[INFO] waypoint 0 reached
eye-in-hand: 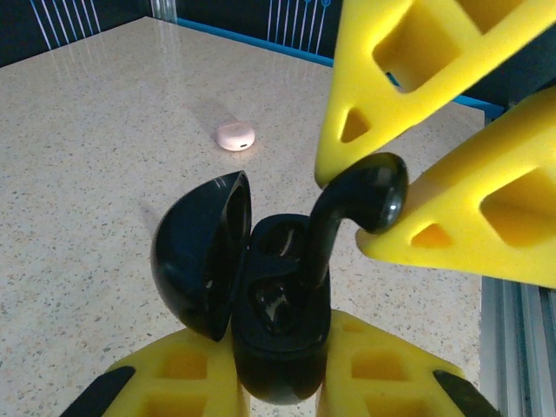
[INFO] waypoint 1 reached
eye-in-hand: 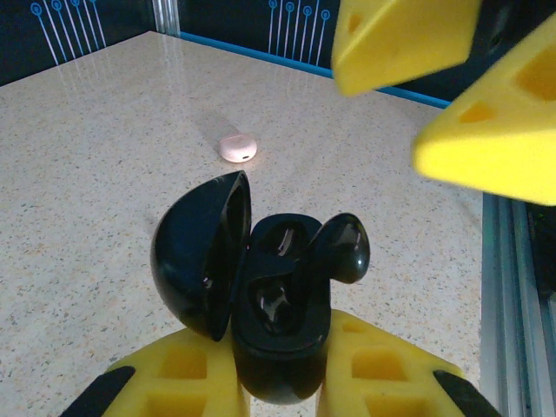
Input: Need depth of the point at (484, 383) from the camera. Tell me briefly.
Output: Roughly 10.2 inches.
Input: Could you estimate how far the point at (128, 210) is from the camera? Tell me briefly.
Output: 13.9 inches from the camera.
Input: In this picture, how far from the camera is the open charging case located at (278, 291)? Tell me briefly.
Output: Its depth is about 3.0 inches.
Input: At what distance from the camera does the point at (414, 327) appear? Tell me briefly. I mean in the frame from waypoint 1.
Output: I'd estimate 11.2 inches.
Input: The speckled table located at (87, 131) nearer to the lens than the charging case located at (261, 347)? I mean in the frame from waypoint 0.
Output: no
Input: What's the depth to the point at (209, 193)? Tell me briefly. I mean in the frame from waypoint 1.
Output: It's about 3.1 inches away.
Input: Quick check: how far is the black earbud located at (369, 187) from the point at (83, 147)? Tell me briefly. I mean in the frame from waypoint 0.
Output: Best guess: 16.7 inches.
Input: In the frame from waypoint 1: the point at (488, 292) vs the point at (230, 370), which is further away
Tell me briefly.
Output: the point at (488, 292)
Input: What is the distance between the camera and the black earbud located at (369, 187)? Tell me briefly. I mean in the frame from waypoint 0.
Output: Depth: 2.3 inches.
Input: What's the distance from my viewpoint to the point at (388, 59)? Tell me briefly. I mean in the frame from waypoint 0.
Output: 2.6 inches.
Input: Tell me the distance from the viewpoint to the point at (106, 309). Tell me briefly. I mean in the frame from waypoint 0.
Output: The camera is 10.3 inches from the point at (106, 309).
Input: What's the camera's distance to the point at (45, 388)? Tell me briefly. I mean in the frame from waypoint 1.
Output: 9.0 inches or so.
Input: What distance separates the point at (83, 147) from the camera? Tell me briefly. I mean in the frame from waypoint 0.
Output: About 15.7 inches.
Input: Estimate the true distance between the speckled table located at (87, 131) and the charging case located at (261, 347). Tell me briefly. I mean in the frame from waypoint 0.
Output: approx 17.5 inches
